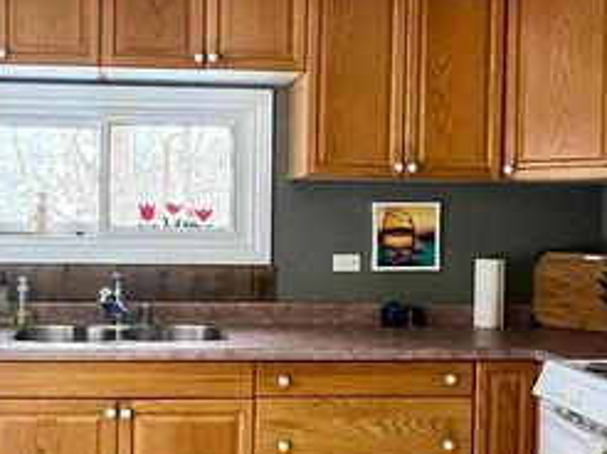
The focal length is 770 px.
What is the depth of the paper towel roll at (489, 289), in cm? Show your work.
Endpoints: (490, 257), (488, 329)
Actual size ≈ 29.8 cm
Apparent size = √((490 - 488)² + (329 - 257)²) = 72 px
Distance = focal length × actual size / apparent size = 770 × 29.8 / 72 = 318.7 cm
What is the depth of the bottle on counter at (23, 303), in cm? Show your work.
Endpoints: (23, 274), (23, 326)
Actual size ≈ 20.7 cm
Apparent size = 326 - 274 = 52 px
Distance = focal length × actual size / apparent size = 770 × 20.7 / 52 = 306.5 cm
